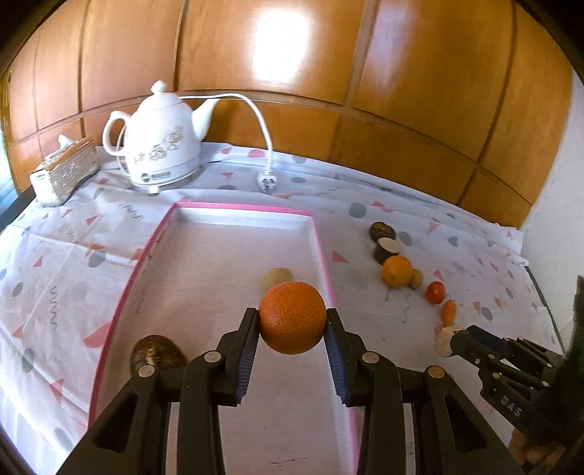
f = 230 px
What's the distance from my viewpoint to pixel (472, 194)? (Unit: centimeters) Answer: Around 46.4 cm.
